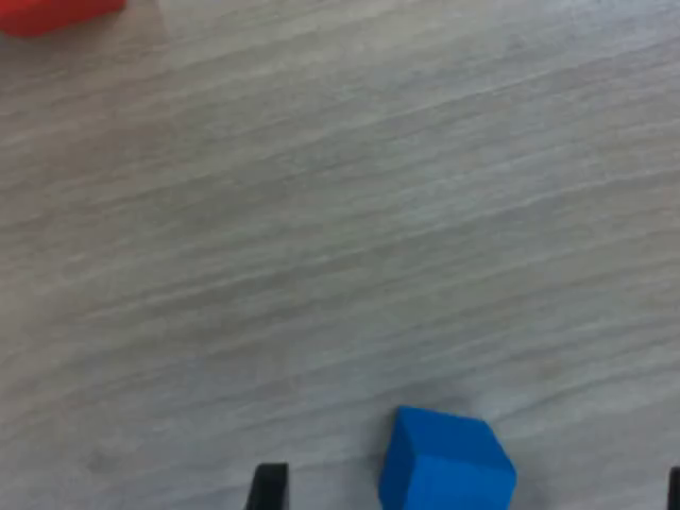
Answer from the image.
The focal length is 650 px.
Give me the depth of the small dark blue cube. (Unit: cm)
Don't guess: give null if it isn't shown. 15.3 centimeters
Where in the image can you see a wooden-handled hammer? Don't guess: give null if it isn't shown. null
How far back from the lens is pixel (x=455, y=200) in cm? 16.4 centimeters
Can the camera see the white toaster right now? no
